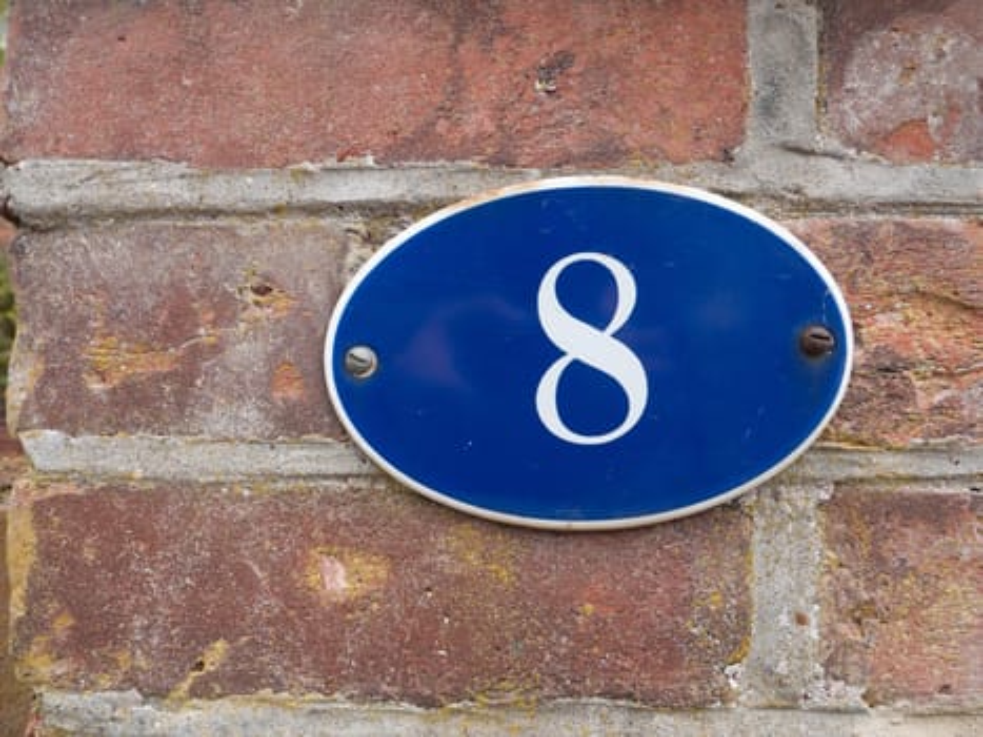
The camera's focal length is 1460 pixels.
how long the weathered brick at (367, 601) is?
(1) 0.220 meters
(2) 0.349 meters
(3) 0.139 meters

(1)

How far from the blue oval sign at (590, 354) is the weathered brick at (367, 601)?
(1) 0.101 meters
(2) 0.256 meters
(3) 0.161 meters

(1)

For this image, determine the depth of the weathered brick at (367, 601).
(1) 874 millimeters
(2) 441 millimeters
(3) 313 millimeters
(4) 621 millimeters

(2)

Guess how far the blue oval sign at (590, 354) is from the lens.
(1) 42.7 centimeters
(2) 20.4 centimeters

(1)

